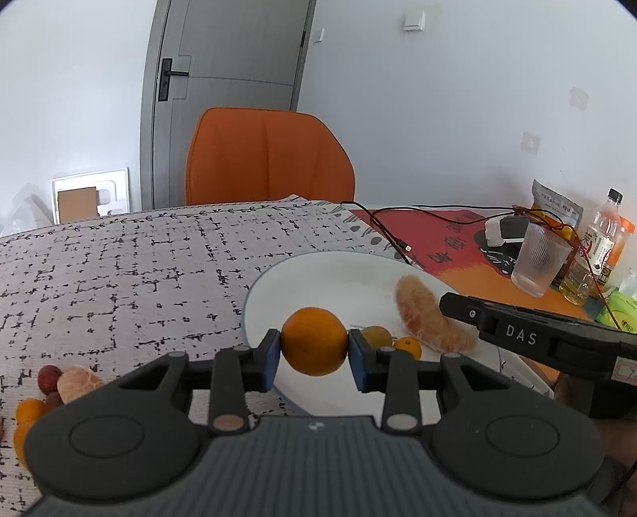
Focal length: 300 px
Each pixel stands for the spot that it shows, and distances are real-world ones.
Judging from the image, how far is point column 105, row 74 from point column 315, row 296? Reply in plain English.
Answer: Somewhere around 160 centimetres.
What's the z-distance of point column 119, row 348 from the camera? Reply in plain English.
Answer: About 19 centimetres from the camera.
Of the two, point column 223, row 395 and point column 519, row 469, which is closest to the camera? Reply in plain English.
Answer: Closer: point column 519, row 469
